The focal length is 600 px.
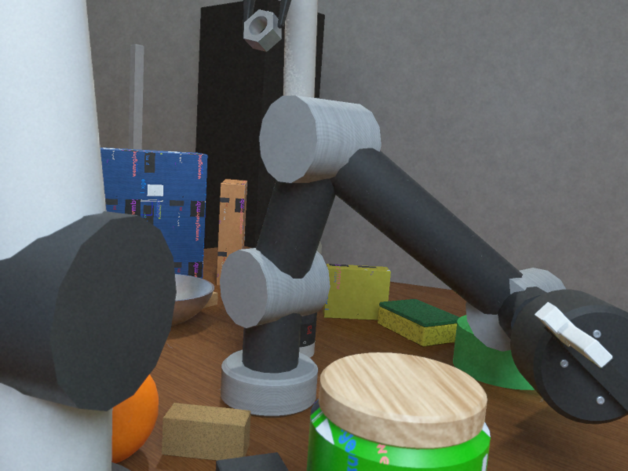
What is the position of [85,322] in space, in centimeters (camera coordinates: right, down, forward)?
(-9.9, 3.8, 26.0)

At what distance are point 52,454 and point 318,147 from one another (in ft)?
0.871

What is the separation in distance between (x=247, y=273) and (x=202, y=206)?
0.411 metres

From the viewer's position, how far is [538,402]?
0.592 meters

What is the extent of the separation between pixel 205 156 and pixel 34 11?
65.4 cm

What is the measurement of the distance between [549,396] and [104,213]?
0.298 metres

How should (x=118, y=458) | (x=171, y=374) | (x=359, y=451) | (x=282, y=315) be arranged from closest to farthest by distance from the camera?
(x=359, y=451)
(x=118, y=458)
(x=282, y=315)
(x=171, y=374)

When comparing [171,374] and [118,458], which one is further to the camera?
[171,374]

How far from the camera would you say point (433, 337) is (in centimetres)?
73.6

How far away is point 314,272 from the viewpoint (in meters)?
0.532

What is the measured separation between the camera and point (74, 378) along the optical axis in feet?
0.844

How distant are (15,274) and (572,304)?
1.093 ft

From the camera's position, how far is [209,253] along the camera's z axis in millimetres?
1208

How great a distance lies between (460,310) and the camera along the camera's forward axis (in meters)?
0.912

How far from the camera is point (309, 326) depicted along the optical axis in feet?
2.171

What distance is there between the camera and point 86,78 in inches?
10.48

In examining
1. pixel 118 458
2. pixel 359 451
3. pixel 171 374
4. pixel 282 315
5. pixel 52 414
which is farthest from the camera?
pixel 171 374

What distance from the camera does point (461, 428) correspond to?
0.254m

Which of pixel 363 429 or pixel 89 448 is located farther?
pixel 89 448

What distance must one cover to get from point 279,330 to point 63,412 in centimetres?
25.7

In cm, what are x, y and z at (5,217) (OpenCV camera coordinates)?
(-13.0, -0.8, 25.1)

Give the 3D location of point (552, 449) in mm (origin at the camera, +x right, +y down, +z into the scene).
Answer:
(199, 179, 499)
